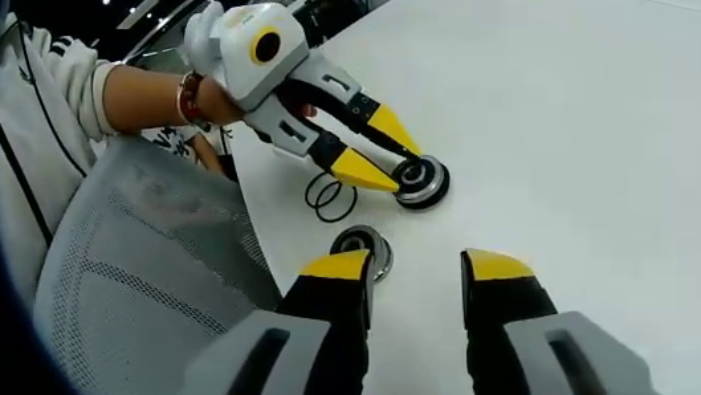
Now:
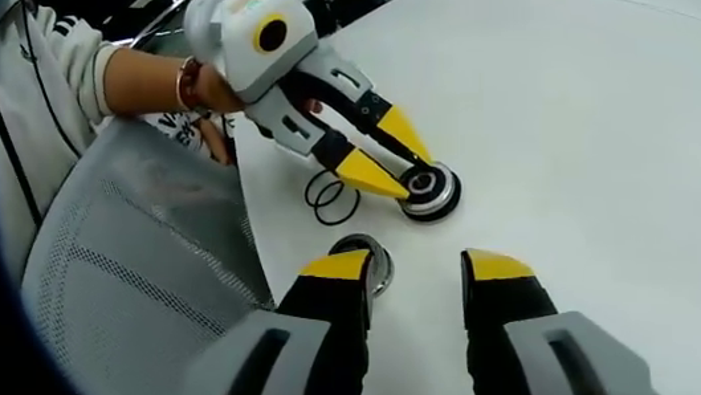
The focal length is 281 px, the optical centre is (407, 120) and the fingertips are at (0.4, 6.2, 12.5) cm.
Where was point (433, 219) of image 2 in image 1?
[425, 207]
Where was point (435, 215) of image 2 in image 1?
[426, 202]
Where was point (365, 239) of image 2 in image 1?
[364, 229]
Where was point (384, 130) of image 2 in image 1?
[375, 127]
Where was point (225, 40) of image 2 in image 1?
[224, 53]
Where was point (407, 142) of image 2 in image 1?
[396, 136]
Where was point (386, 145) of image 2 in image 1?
[377, 141]
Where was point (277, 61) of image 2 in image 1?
[273, 71]
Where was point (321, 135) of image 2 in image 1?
[316, 137]
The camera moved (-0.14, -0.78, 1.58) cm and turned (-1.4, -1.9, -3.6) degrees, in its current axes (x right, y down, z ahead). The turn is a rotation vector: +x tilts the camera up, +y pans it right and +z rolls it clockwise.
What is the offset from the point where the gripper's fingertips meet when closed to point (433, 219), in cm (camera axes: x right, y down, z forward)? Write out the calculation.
Same point in image 1: (425, 207)
Lens distortion: too large to triangulate
Estimated depth ~ 17.6 cm
Right of the camera ~ 1.7 cm
Down from the camera ~ 6.5 cm
From the fingertips = (right, down, depth) - fingertips = (1.7, 6.5, 17.6) - (0.4, 6.2, 12.5) = (1.3, 0.3, 5.1) cm
Would closing now pinch that exact spot? no
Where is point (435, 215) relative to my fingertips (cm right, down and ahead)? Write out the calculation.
Same point in image 1: (426, 202)
Lens distortion: too large to triangulate
Estimated depth ~ 17.3 cm
Right of the camera ~ 1.8 cm
Down from the camera ~ 6.1 cm
From the fingertips = (right, down, depth) - fingertips = (1.8, 6.1, 17.3) - (0.4, 6.2, 12.5) = (1.4, -0.1, 4.8) cm
Would closing now pinch that exact spot? no
